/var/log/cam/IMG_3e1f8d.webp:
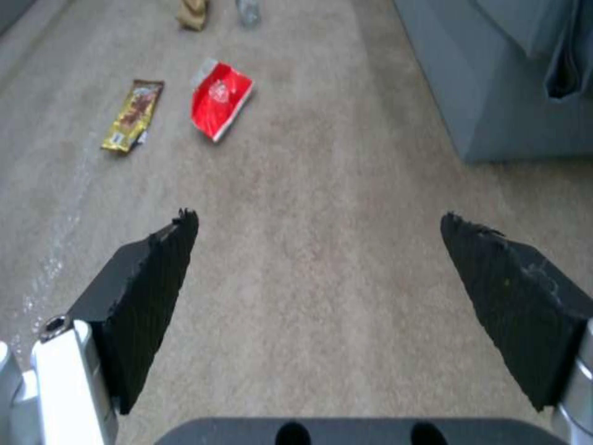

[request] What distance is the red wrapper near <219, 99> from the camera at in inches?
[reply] Close to 24 inches.
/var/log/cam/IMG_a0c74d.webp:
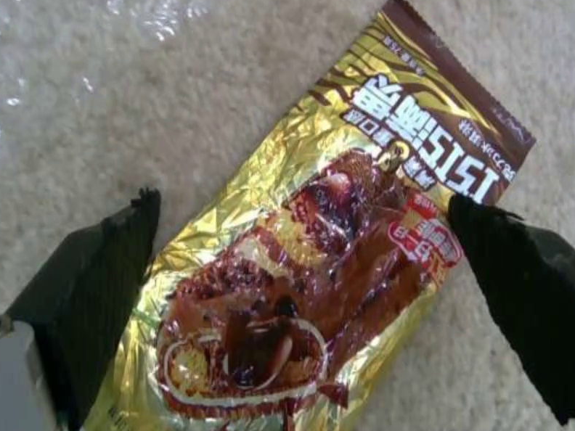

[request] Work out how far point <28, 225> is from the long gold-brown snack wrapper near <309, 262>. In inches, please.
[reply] About 4 inches apart.
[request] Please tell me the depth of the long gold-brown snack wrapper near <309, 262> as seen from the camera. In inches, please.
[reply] Approximately 5 inches.
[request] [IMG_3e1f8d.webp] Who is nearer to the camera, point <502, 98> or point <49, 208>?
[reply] Point <502, 98> is nearer.
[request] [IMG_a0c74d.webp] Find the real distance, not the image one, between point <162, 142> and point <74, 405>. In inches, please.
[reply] ~3 inches
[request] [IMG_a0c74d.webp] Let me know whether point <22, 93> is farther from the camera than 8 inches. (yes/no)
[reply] no
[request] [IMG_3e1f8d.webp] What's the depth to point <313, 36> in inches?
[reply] It's roughly 31 inches from the lens.
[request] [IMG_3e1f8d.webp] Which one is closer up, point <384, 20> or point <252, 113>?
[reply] Should be point <252, 113>.
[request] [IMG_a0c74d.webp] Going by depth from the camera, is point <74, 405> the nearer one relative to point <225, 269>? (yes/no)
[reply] yes
